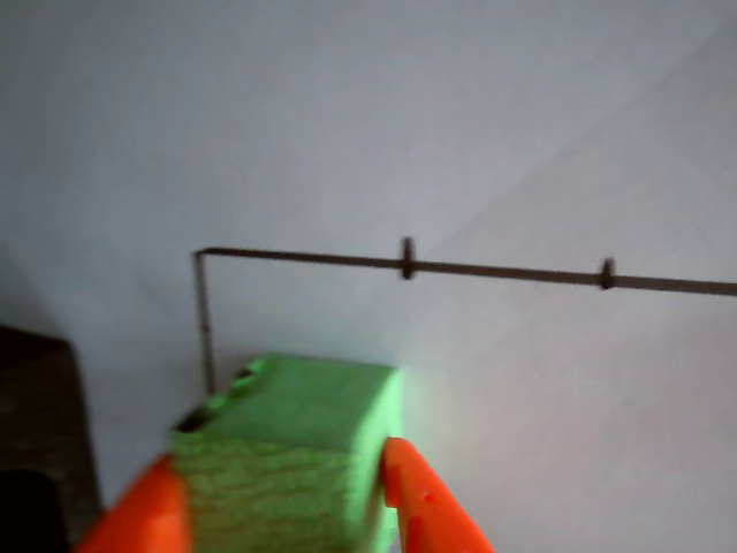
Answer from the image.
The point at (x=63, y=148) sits 120 mm from the camera.
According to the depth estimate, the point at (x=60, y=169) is 122 mm from the camera.
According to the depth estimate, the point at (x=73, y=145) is 118 mm from the camera.
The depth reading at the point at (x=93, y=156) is 117 mm.
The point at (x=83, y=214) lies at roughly 124 mm from the camera.
